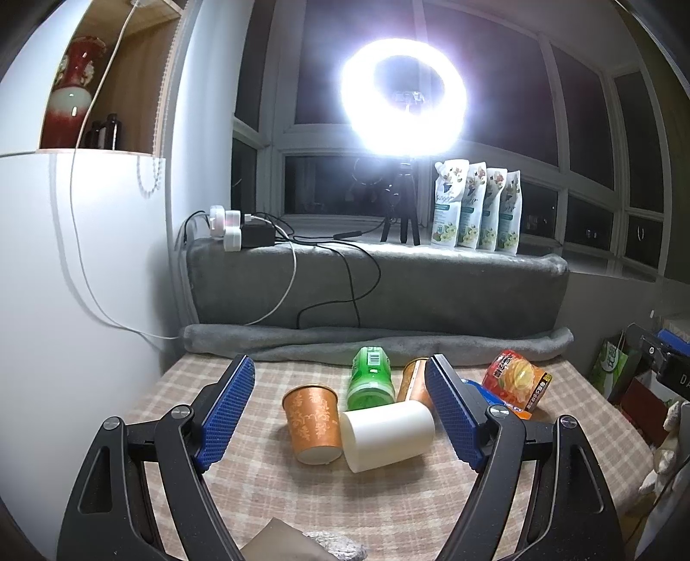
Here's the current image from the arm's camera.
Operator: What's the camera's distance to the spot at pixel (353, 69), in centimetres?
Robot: About 39.9 cm.
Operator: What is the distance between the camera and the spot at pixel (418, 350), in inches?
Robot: About 17.8 in.
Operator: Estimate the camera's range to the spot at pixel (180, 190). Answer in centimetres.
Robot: About 47.3 cm.
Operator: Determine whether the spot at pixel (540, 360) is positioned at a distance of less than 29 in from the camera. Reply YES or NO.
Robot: YES.
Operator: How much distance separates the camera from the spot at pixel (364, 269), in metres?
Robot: About 0.462 m.
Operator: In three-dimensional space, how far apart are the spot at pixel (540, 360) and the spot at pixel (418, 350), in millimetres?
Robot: About 281 mm.
